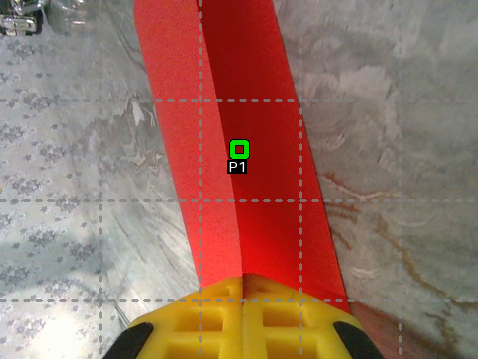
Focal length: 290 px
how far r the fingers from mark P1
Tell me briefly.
4 cm in a straight line.
